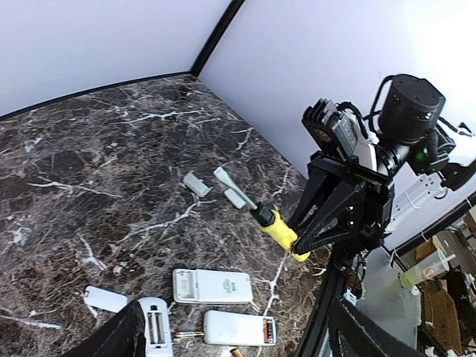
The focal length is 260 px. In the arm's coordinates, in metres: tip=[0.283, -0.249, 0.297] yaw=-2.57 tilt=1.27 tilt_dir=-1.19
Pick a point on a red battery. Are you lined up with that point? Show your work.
Red battery: at (268, 329)
Going straight down, the gripper lands at: (125, 352)
Gap right in the image ≈ 0.227 m
Gap up in the image ≈ 0.065 m
Image right, in the arm's axes = (cos(yaw), sin(yaw)) = (cos(-2.57), sin(-2.57)) = (-0.841, -0.541)
Image up, in the arm's axes = (-sin(yaw), cos(yaw)) = (0.541, -0.841)
Move = gap right · image right + gap up · image up = 0.227 · (-0.841, -0.541) + 0.065 · (0.541, -0.841) = (-0.156, -0.177) m
Goal = tip + move = (0.283, -0.249) + (-0.156, -0.177) = (0.127, -0.426) m
Length of the move = √((-0.156)² + (-0.177)²) = 0.236 m
Lined up (within 0.02 m)? 0.236 ≥ 0.02, so no
